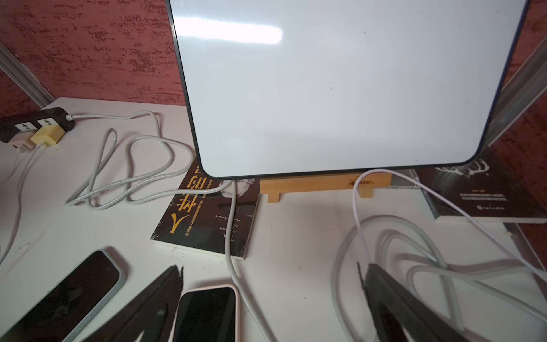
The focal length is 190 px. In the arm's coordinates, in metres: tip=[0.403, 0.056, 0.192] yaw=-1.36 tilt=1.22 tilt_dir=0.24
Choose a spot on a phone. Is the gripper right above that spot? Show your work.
Phone: at (65, 310)
Where the gripper would land: (282, 326)
Gap right in the picture ≈ -0.272 m
Gap up in the picture ≈ 0.013 m
Picture right, in the arm's axes = (cos(yaw), sin(yaw)) = (cos(-1.36), sin(-1.36)) = (0.209, -0.978)
Picture up, in the arm's axes = (-sin(yaw), cos(yaw)) = (0.978, 0.209)
Move = gap right × picture right + gap up × picture up = -0.272 × (0.209, -0.978) + 0.013 × (0.978, 0.209) = (-0.044, 0.269) m
New position = tip + move = (0.403, 0.056) + (-0.044, 0.269) = (0.359, 0.325) m
Distance to move = √((-0.044)² + 0.269²) = 0.273 m
Lined up (within 0.02 m)? 0.273 ≥ 0.02, so no
